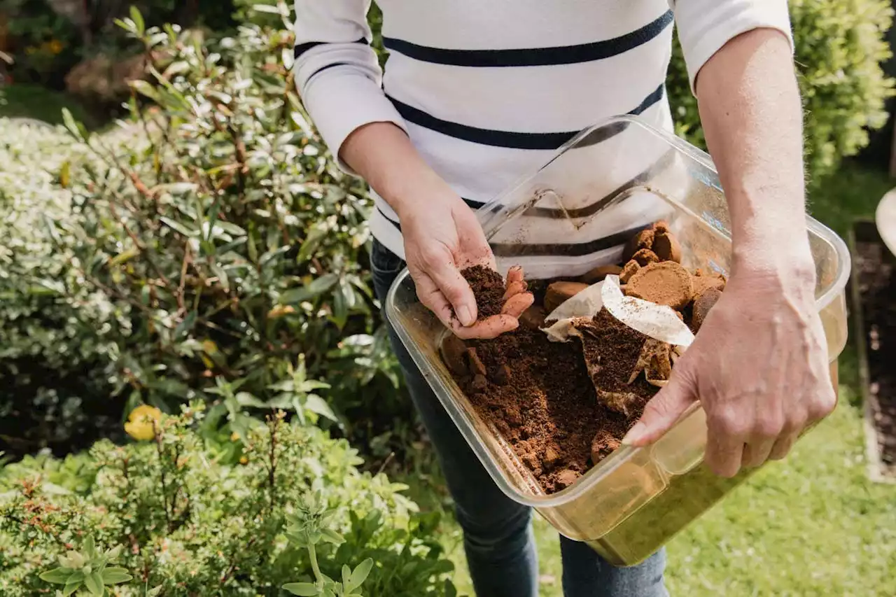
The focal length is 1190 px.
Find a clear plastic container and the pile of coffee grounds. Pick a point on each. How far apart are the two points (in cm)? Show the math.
Clear plastic container: at (576, 246), depth ≈ 99.5 cm
Pile of coffee grounds: at (572, 370), depth ≈ 90.9 cm
Offset in the image plane ≈ 10.0 cm
Depth offset = 99.5 − 90.9 = 8.6 cm
Distance = √(offset in the image plane² + depth offset²) = √(10.0² + 8.6²) = 13.2 cm
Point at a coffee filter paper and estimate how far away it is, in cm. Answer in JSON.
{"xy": [621, 311], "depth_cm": 87.5}
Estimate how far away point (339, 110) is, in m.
1.01
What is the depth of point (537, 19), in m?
0.91
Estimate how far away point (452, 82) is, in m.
0.97
